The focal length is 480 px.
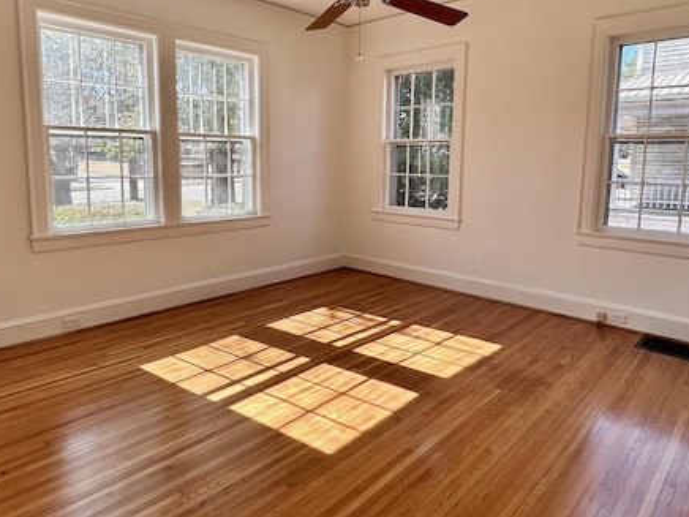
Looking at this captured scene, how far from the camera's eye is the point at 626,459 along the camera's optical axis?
237cm

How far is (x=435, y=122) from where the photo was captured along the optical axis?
5.03 m

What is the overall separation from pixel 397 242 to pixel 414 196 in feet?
1.84

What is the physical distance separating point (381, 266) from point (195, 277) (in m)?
2.18

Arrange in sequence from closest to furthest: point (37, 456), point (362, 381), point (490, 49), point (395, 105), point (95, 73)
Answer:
1. point (37, 456)
2. point (362, 381)
3. point (95, 73)
4. point (490, 49)
5. point (395, 105)

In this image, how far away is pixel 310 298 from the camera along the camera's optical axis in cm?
476

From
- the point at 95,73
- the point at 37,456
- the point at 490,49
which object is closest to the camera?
the point at 37,456

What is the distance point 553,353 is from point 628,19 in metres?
2.66

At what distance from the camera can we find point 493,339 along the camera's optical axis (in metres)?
3.79

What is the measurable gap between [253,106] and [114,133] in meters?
1.46

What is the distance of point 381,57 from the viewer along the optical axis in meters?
5.22

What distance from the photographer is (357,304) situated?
460cm

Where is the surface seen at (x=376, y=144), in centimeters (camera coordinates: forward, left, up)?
(546, -37, 134)

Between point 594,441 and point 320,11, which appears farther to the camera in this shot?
point 320,11

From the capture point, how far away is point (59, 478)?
6.91ft

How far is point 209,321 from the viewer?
4040mm

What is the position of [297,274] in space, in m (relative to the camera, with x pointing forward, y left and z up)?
(5.51, 0.55, -0.16)

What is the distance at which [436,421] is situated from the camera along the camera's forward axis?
104 inches

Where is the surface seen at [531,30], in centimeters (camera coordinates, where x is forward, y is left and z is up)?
(412, -167, 205)

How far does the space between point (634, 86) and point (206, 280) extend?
4123 mm

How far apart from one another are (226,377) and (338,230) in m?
3.13

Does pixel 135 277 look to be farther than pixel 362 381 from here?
Yes
